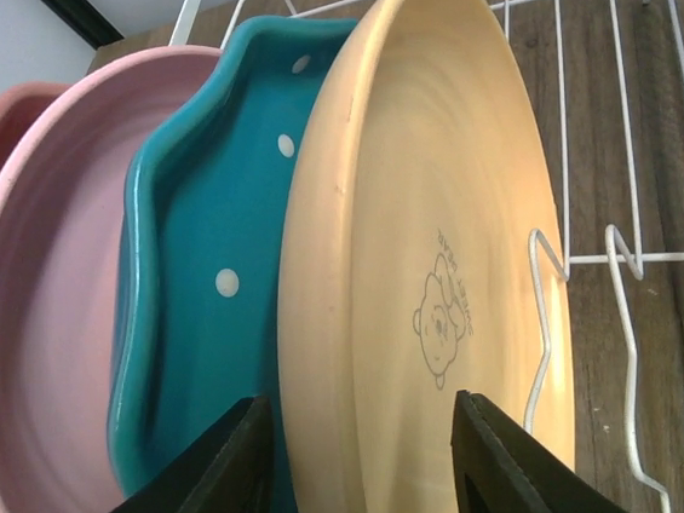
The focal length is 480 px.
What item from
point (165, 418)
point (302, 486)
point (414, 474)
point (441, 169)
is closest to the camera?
point (302, 486)

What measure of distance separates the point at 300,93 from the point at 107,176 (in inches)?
2.54

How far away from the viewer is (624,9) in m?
0.294

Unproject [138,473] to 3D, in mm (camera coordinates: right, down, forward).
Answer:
(-37, 40, 87)

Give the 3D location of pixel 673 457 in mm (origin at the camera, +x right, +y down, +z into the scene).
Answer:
(141, 85, 194)

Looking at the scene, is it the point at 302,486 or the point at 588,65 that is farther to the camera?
the point at 588,65

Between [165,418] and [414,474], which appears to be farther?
[414,474]

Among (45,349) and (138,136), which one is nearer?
(45,349)

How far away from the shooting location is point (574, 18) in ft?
1.013

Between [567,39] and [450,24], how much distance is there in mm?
216

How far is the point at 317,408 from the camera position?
2.66 inches

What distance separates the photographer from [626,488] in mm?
198

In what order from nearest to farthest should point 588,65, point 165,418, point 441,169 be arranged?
point 165,418
point 441,169
point 588,65

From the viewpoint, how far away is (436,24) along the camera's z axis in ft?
0.440

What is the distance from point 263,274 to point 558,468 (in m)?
0.080

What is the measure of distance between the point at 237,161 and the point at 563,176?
215 millimetres

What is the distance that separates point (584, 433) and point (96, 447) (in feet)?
0.650

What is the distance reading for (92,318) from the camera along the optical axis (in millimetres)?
140

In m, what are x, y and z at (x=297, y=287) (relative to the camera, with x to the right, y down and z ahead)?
(-0.007, 0.005, 0.072)

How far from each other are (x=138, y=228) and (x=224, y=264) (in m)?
0.029

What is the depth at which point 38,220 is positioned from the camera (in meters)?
0.125

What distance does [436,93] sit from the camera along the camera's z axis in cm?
14.8

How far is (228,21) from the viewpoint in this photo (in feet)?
1.626
